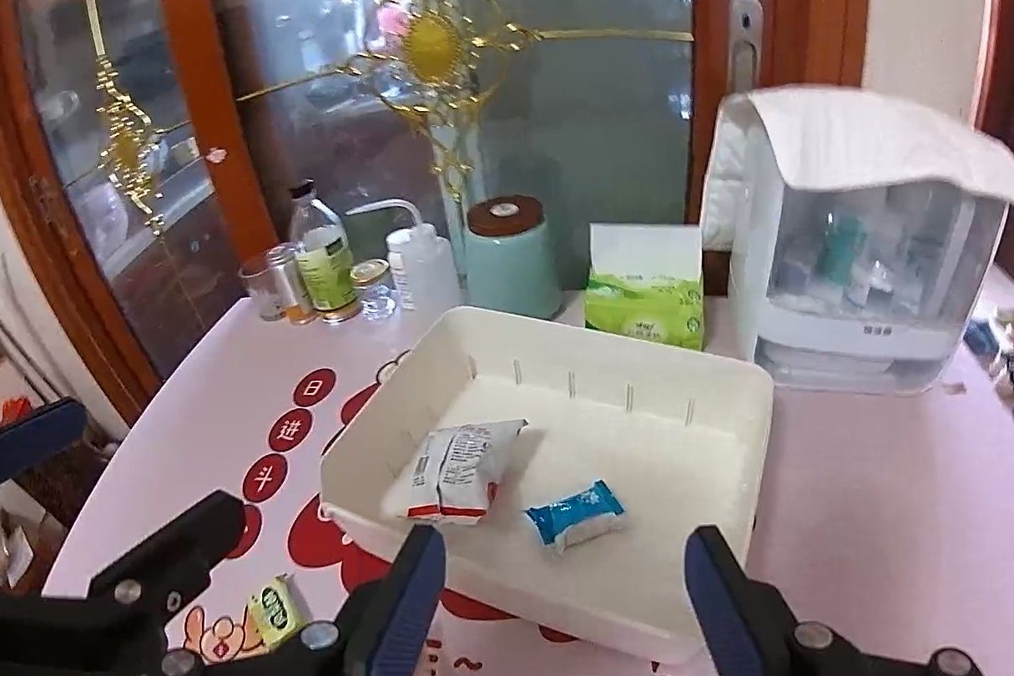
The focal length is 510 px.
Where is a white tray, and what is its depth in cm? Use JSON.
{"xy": [671, 427], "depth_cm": 47.5}
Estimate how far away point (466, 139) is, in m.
0.550
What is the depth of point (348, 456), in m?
0.386
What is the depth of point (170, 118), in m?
0.541
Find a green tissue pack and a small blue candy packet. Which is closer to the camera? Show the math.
Green tissue pack: at (643, 292), depth ~ 52.7 cm
Small blue candy packet: at (587, 514), depth ~ 39.4 cm
Depths: 39.4 < 52.7
Answer: small blue candy packet
